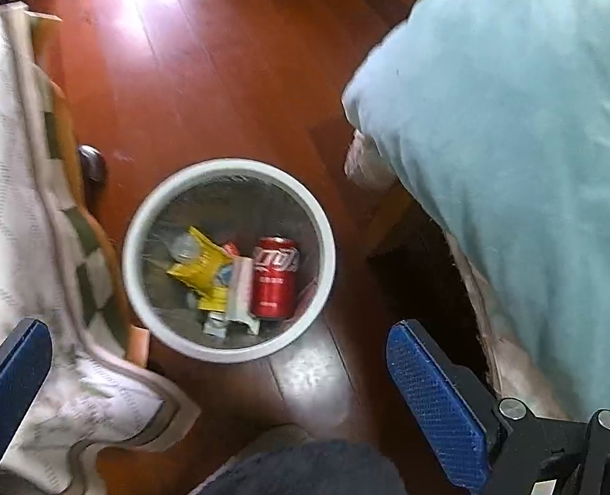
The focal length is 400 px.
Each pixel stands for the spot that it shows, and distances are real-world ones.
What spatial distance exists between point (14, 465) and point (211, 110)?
78.3cm

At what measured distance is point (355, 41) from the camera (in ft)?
3.056

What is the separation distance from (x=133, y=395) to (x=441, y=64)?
418 mm

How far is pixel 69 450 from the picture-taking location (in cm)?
29.2

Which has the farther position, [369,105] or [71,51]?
[71,51]

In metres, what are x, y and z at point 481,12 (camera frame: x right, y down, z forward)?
(0.154, -0.180, 0.263)

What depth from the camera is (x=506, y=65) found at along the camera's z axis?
9.56 inches

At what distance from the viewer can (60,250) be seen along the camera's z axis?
0.407 m

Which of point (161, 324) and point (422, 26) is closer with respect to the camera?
point (422, 26)

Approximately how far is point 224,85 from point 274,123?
0.157 m

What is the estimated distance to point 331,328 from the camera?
28.58 inches

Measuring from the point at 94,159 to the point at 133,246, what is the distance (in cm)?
42.0

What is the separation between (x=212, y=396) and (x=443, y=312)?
0.457 meters

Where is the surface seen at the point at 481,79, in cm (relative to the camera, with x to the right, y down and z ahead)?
(13.3, -11.4, 25.1)

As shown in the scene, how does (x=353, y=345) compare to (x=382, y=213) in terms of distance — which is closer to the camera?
(x=382, y=213)

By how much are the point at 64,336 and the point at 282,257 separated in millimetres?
305

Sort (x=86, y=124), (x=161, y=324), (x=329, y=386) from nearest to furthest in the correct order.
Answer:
1. (x=161, y=324)
2. (x=329, y=386)
3. (x=86, y=124)

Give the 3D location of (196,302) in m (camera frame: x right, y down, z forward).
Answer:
(-0.172, 0.091, 0.629)

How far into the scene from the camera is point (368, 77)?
0.336 meters

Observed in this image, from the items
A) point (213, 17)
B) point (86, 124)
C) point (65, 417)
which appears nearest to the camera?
point (65, 417)

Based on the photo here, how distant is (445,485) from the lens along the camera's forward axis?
0.653 m

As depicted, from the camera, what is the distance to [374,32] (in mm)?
947

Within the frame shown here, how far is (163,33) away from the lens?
35.47 inches
